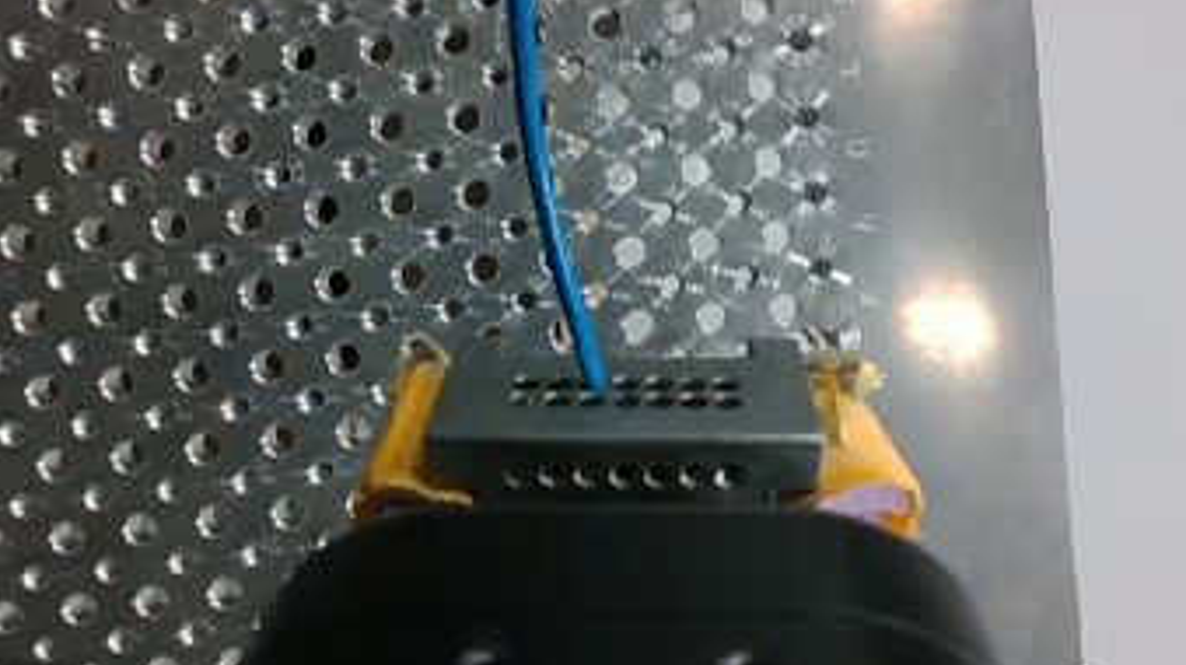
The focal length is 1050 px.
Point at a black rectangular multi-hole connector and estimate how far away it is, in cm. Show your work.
Location: (701, 428)
Edge pixels: (432, 421), (816, 421)
Span in pixels = 816 - 432 = 384 px
Physical span ≈ 4.1 cm
Distance from the camera = focal length × physical span / span in pixels = 1050 × 4.1 / 384 = 11.2 cm
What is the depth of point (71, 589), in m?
0.292
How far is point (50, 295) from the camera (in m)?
0.284
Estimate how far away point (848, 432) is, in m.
0.119
